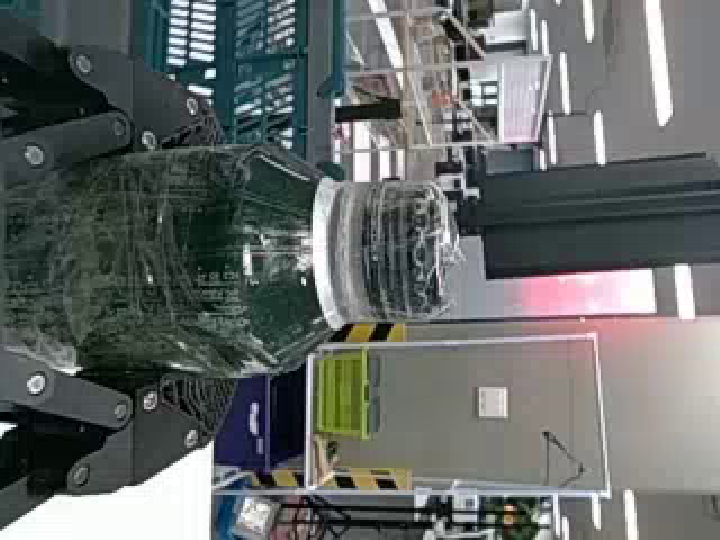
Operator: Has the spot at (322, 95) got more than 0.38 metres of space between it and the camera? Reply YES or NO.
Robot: YES.
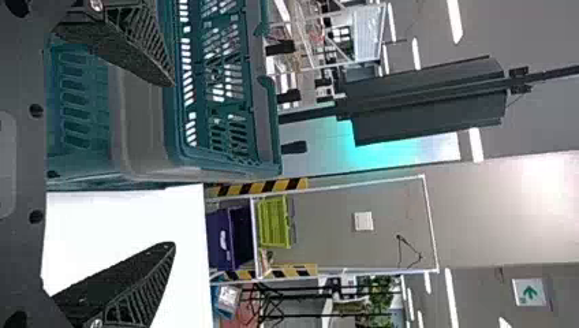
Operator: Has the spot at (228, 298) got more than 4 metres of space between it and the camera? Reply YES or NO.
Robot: NO.
